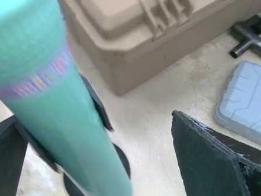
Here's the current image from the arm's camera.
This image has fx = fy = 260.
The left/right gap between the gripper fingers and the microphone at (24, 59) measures 0.9 inches left.
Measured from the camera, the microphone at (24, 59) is 3.2 inches away.
